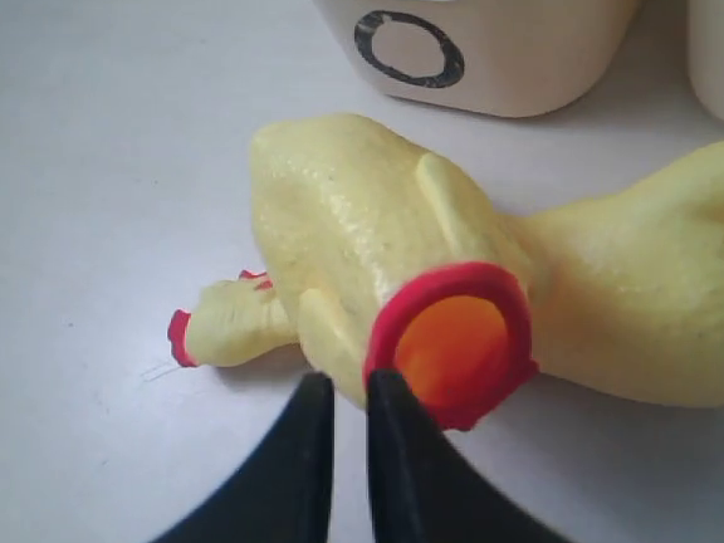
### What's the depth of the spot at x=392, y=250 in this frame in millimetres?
170

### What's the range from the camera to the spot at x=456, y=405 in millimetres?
176

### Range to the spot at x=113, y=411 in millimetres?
347

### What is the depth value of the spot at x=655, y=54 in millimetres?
318

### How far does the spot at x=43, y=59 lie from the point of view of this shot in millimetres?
542

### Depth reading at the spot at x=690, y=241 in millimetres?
189

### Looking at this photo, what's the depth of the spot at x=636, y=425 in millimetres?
250

